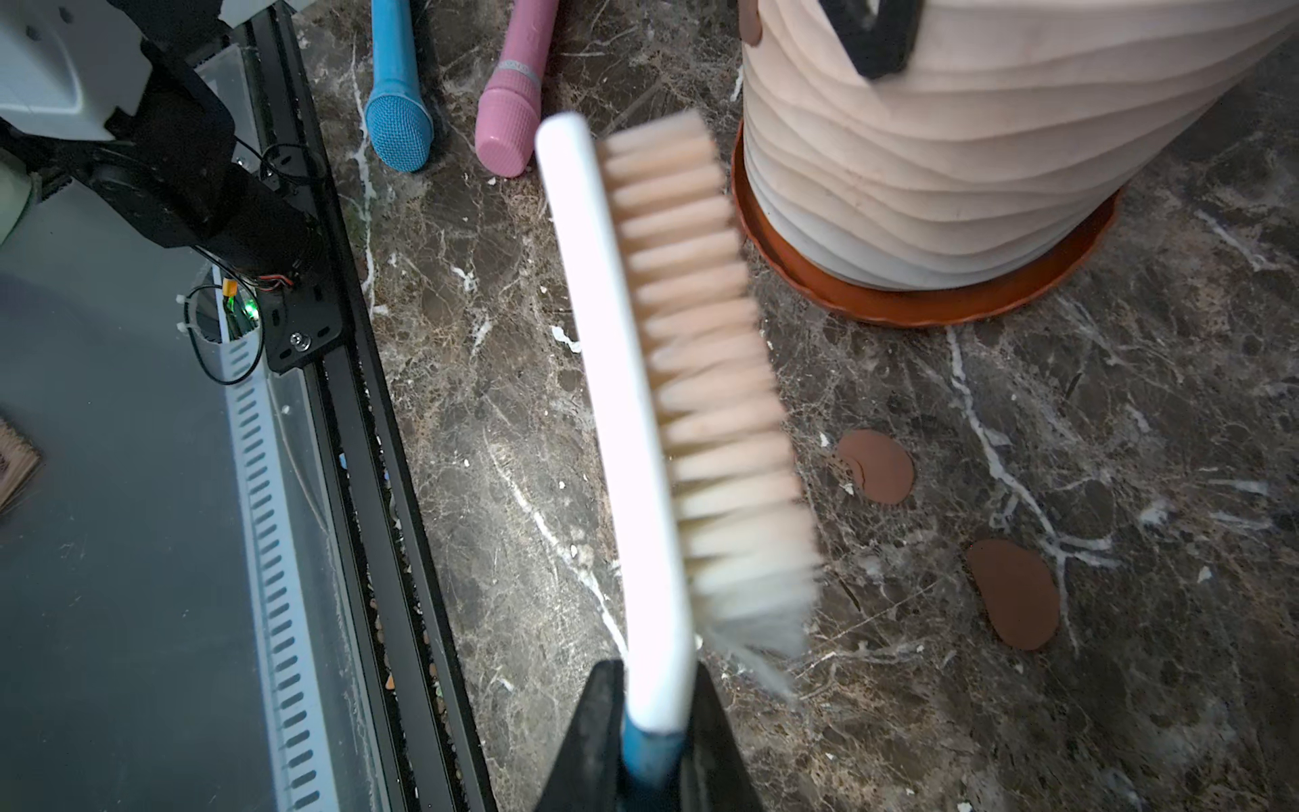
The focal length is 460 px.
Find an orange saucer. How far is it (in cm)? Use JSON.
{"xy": [904, 308], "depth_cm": 25.4}
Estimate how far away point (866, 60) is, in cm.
12.4
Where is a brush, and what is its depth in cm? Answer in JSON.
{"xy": [682, 584], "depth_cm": 6.5}
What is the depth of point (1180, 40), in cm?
12.4
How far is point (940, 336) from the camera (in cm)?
27.1
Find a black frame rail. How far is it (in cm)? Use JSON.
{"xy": [426, 751], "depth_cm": 27.3}
